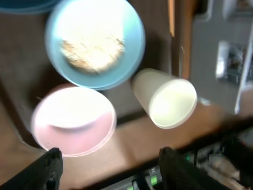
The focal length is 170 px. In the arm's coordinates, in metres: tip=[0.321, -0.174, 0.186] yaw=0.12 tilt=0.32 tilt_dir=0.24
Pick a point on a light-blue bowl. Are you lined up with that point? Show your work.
Light-blue bowl: pixel (95, 42)
Going straight down, the gripper lands at: (72, 76)
Offset right in the picture ≈ 0.037 m
Offset up in the picture ≈ 0.039 m
Picture right, in the arm's axes = (cos(yaw), sin(yaw)) = (cos(0.12), sin(0.12)) = (0.993, 0.120)
Picture up, in the arm's axes = (-sin(yaw), cos(yaw)) = (-0.120, 0.993)
Move = offset right × picture right + offset up × picture up = 0.037 × (0.993, 0.120) + 0.039 × (-0.120, 0.993) = (0.032, 0.043) m
New position = tip + move = (0.321, -0.174) + (0.032, 0.043) = (0.353, -0.131) m
Distance to move = √(0.032² + 0.043²) = 0.054 m
Lined up (within 0.02 m)? 0.054 ≥ 0.02, so no
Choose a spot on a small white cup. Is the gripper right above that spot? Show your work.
Small white cup: pixel (166, 97)
Going straight down, the gripper lands at: (72, 76)
Offset right in the picture ≈ 0.142 m
Offset up in the picture ≈ -0.044 m
Picture right, in the arm's axes = (cos(yaw), sin(yaw)) = (cos(0.12), sin(0.12)) = (0.993, 0.120)
Picture up, in the arm's axes = (-sin(yaw), cos(yaw)) = (-0.120, 0.993)
Move = offset right × picture right + offset up × picture up = 0.142 × (0.993, 0.120) + (-0.044) × (-0.120, 0.993) = (0.146, -0.027) m
New position = tip + move = (0.321, -0.174) + (0.146, -0.027) = (0.467, -0.201) m
Distance to move = √(0.146² + (-0.027)²) = 0.148 m
Lined up (within 0.02 m)? 0.148 ≥ 0.02, so no
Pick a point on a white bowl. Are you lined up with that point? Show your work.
White bowl: pixel (74, 121)
Going straight down, the gripper lands at: (72, 76)
Offset right in the picture ≈ 0.000 m
Offset up in the picture ≈ -0.094 m
Picture right, in the arm's axes = (cos(yaw), sin(yaw)) = (cos(0.12), sin(0.12)) = (0.993, 0.120)
Picture up, in the arm's axes = (-sin(yaw), cos(yaw)) = (-0.120, 0.993)
Move = offset right × picture right + offset up × picture up = 0.000 × (0.993, 0.120) + (-0.094) × (-0.120, 0.993) = (0.011, -0.093) m
New position = tip + move = (0.321, -0.174) + (0.011, -0.093) = (0.332, -0.267) m
Distance to move = √(0.011² + (-0.093)²) = 0.094 m
Lined up (within 0.02 m)? 0.094 ≥ 0.02, so no
